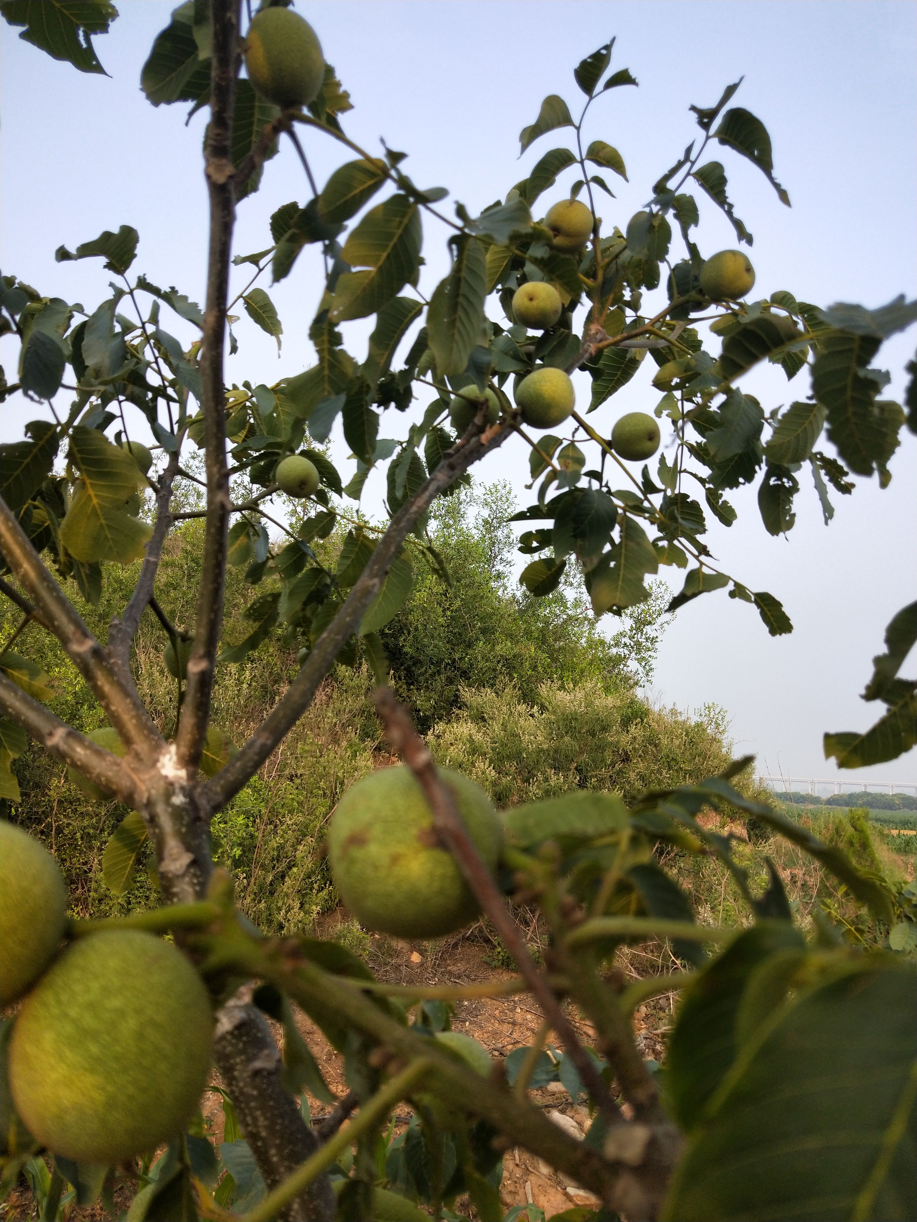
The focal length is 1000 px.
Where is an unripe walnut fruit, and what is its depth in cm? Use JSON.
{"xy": [284, 57], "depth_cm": 36.5}
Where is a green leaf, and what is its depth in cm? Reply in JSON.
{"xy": [718, 1019], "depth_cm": 20.3}
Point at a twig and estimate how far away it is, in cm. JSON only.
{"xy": [487, 886], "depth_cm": 23.0}
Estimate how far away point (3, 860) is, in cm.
27.8
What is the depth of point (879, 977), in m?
0.193
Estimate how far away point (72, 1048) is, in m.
0.263
